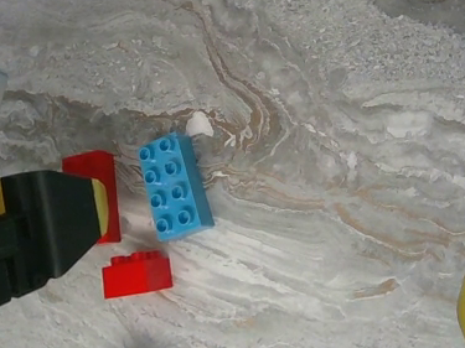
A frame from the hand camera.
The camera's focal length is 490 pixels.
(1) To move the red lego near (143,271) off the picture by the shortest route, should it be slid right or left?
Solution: left
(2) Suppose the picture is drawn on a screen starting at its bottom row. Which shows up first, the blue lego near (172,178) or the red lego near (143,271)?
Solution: the red lego
